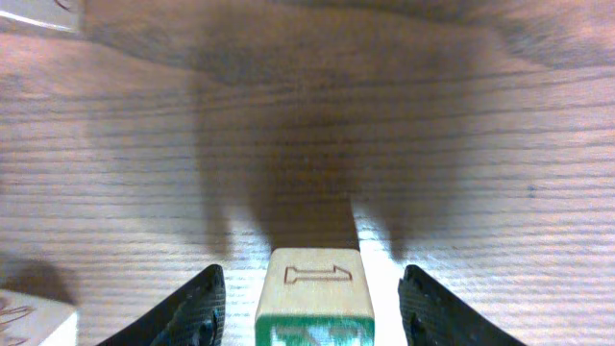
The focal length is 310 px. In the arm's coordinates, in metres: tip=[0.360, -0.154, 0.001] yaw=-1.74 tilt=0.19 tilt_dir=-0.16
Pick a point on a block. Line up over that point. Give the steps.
Block: pixel (314, 311)
Spot straight below the gripper: (306, 283)
Gap right in the picture ≈ 0.002 m
Gap up in the picture ≈ 0.005 m, after correcting for the viewing angle (in raw pixels, the point is below the landing spot)
Picture right, in the arm's axes = (cos(yaw), sin(yaw)) = (cos(-1.74), sin(-1.74)) = (-0.168, -0.986)
Picture up, in the arm's axes = (-sin(yaw), cos(yaw)) = (0.986, -0.168)
Move = gap right × picture right + gap up × picture up = 0.002 × (-0.168, -0.986) + 0.005 × (0.986, -0.168) = (0.005, -0.003) m
Target = tip + move = (0.360, -0.154) + (0.005, -0.003) = (0.365, -0.157) m
Distance to move = √(0.005² + (-0.003)²) = 0.006 m
Lined up to begin with (within 0.02 m)? 0.006 < 0.02, so yes
